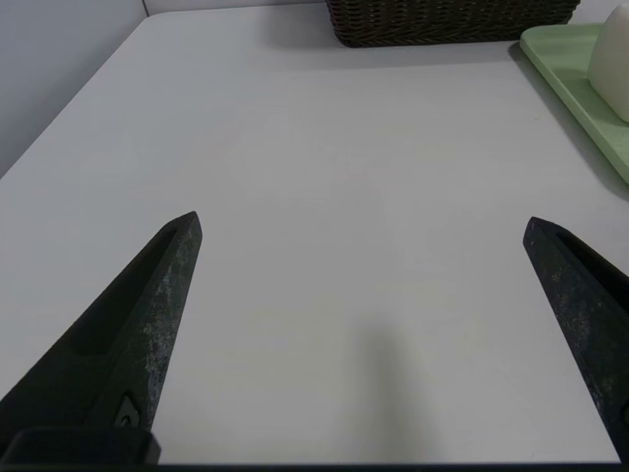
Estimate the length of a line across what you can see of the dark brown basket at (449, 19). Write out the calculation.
Real size ≈ 23.2 cm
Edges: (331, 23), (563, 23)
Apparent size = 563 - 331 = 232 px
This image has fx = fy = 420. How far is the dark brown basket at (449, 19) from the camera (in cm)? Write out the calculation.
Distance = focal length × real size / apparent size = 420 × 23.2 / 232 = 42.0 cm
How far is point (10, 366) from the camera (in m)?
0.192
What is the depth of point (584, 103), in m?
0.330
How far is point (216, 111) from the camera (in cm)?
35.4
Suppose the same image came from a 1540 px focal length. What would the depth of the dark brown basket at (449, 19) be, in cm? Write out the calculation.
Distance = focal length × real size / apparent size = 1540 × 23.2 / 232 = 154.0 cm
